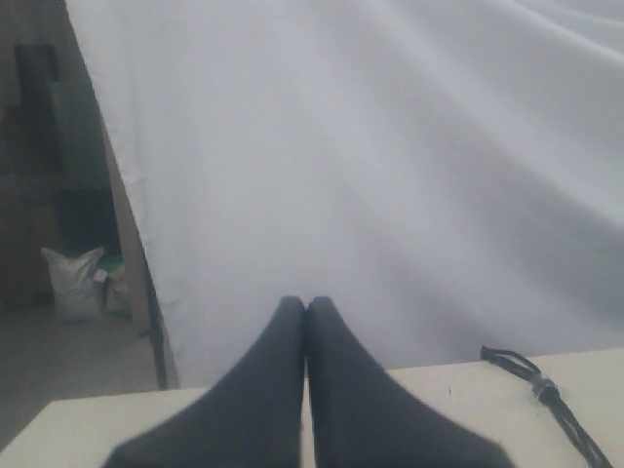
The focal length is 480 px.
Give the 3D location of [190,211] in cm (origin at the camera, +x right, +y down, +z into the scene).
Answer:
(-24.3, -0.3, 97.8)

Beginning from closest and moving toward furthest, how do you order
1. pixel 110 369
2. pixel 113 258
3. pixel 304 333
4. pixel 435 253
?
pixel 304 333 → pixel 435 253 → pixel 110 369 → pixel 113 258

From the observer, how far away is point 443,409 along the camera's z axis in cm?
63.2

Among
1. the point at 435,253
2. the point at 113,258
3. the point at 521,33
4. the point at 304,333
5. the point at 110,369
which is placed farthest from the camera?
the point at 113,258

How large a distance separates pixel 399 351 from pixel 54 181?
110.30 inches

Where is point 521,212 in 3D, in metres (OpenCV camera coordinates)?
(0.444, -0.001, 1.015)

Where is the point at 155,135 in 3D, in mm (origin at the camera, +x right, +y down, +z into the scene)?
(-301, -151, 941)

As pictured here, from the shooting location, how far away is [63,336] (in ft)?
8.85

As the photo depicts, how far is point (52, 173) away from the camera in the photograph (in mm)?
3105

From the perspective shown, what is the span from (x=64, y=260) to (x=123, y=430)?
7.970 feet

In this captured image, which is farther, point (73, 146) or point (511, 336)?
point (73, 146)

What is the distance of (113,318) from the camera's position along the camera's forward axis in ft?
9.54

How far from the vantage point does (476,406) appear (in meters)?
0.63

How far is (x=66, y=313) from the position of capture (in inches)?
110.71

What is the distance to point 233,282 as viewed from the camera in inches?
39.93

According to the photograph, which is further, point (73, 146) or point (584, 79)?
point (73, 146)

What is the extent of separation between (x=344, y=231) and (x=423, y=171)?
206 mm

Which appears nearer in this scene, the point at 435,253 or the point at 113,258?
the point at 435,253

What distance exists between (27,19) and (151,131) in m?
2.66

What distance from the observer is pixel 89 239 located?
3.15 m

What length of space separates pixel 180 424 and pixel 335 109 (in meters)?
0.93

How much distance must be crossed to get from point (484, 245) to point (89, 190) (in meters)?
2.77

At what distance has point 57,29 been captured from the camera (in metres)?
2.98
